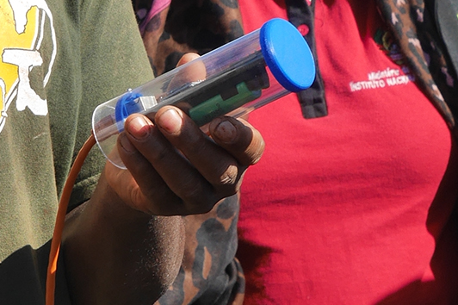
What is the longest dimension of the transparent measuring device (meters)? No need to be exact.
0.14 m
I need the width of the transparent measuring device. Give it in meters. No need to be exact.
0.04 m
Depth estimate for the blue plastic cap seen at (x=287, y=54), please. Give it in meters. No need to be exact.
0.87 m
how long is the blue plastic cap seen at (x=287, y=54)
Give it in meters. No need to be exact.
0.04 m
